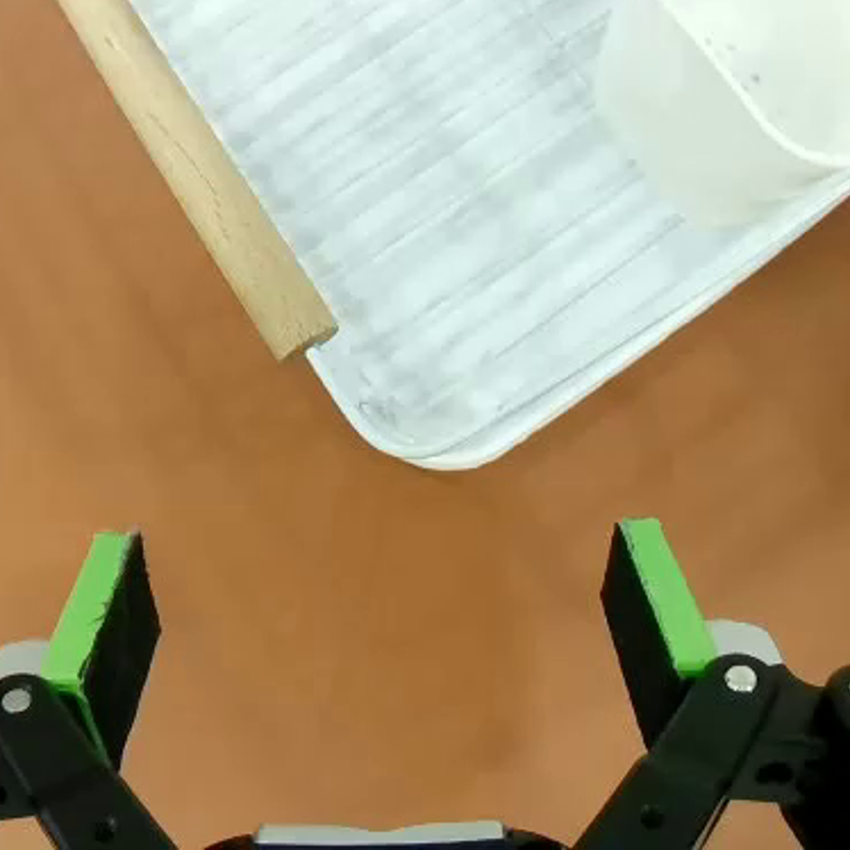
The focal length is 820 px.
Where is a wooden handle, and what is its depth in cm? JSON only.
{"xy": [142, 78], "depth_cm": 17.0}
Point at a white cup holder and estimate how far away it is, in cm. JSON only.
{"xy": [789, 7], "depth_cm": 14.0}
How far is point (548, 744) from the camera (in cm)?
27.4
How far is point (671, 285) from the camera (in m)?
0.28
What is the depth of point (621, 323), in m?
0.28
